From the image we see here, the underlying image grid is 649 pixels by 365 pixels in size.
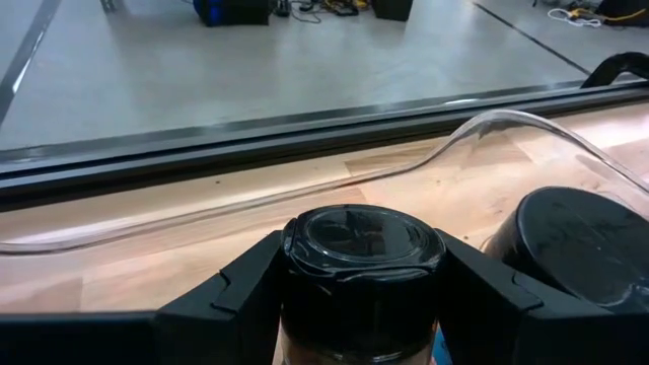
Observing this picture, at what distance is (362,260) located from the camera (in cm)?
7.7

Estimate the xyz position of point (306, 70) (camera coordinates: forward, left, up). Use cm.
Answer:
(203.6, 12.8, 71.5)

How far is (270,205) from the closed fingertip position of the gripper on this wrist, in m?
0.12

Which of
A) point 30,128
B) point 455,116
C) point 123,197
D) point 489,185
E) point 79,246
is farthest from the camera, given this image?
point 30,128

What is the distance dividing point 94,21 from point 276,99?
4.680 ft

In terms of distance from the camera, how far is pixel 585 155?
1.036ft

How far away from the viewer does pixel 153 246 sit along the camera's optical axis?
190mm

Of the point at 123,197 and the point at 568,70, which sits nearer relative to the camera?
the point at 123,197

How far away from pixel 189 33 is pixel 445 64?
69.49 inches

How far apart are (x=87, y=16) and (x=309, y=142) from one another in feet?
8.85

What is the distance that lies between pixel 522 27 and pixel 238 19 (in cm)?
242.9

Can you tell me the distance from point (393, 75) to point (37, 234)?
214.5 cm

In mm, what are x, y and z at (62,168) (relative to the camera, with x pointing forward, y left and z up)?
(208, 170, 11)

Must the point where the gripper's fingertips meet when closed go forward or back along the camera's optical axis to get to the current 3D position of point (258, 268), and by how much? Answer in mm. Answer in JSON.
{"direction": "back", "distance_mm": 33}

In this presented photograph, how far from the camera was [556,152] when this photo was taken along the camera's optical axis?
12.31 inches

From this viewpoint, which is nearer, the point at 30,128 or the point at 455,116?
the point at 455,116

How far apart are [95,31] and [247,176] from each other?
2483mm

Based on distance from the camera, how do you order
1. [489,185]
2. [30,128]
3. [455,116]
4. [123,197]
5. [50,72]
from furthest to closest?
[50,72] > [30,128] > [455,116] > [489,185] > [123,197]

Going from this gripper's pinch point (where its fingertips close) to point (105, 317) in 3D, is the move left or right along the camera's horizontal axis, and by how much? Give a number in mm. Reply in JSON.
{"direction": "left", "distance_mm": 34}

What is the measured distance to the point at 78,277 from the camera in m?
0.17

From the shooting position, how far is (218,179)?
0.23 meters

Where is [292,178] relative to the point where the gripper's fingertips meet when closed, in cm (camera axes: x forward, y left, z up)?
(13.2, 3.6, 2.4)

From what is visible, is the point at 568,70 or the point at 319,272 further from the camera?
the point at 568,70

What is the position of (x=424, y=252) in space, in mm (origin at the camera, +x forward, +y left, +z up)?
(82, -24, -17)

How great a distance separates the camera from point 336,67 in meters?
2.10

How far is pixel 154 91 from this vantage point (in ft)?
5.65

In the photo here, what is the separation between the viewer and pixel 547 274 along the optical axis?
0.07 metres
